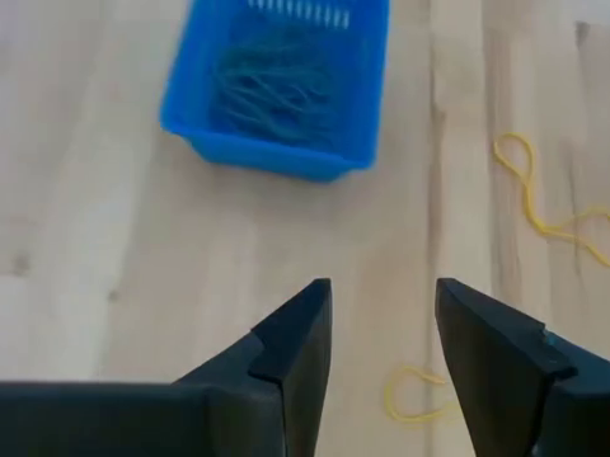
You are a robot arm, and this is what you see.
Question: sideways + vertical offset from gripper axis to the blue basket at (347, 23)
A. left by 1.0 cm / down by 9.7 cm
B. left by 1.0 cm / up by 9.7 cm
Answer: B.

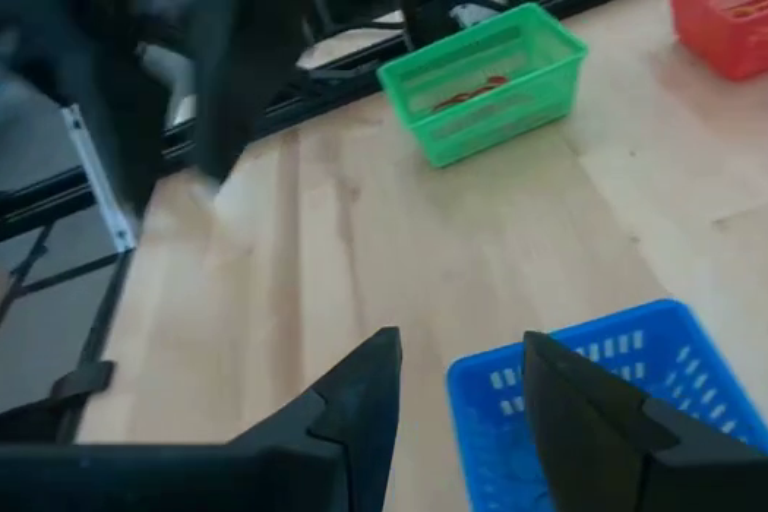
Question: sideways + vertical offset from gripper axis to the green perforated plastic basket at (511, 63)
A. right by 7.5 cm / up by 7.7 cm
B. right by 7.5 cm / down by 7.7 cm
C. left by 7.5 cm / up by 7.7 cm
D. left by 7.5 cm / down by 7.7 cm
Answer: A.

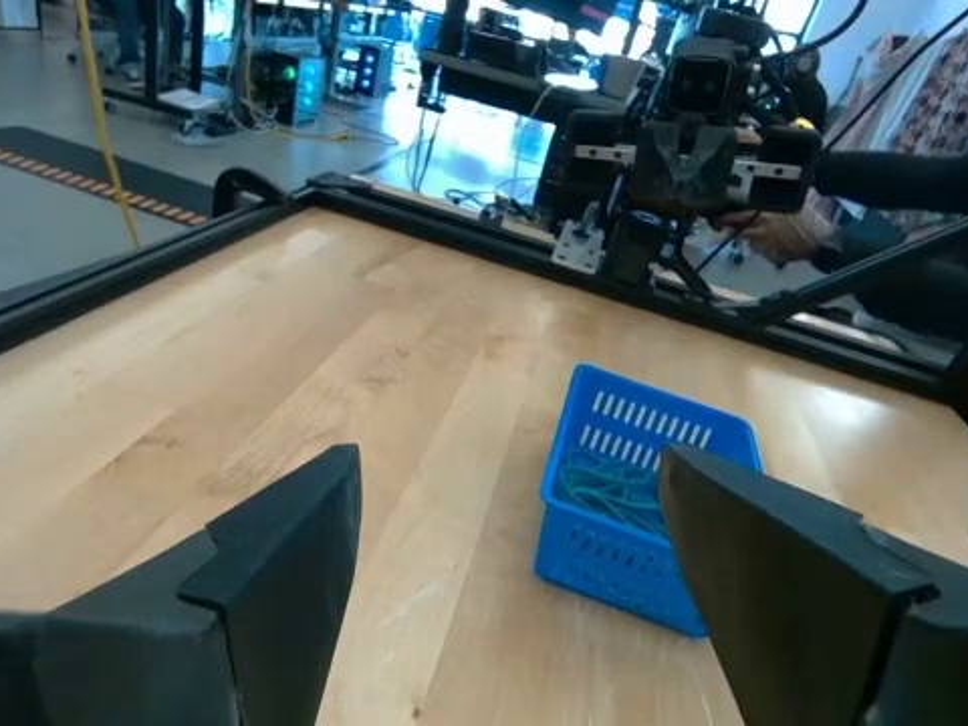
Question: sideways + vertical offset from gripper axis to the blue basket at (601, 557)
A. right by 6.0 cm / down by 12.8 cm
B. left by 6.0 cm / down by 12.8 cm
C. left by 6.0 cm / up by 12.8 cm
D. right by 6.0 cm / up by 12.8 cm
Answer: A.

